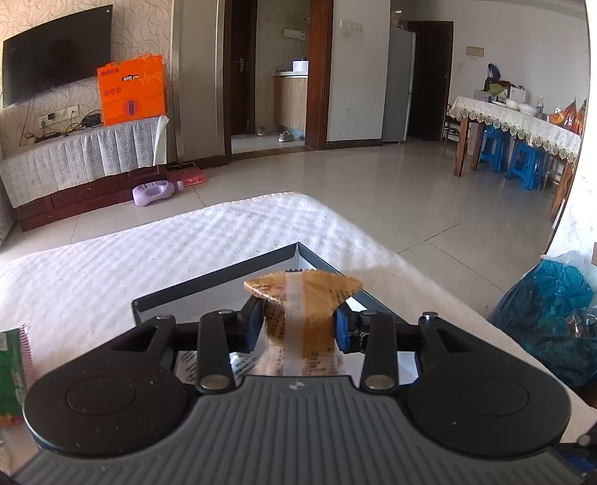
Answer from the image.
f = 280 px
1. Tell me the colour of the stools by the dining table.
The stools are blue.
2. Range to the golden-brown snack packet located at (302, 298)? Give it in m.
0.11 metres.
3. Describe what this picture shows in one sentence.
A black gripper holds a small brown packet over a shallow box on a white-covered surface, in a home with a wall-mounted TV and a dining table in the background.
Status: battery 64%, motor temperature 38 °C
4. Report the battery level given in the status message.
The battery level is 64%.
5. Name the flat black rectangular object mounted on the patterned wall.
A television.
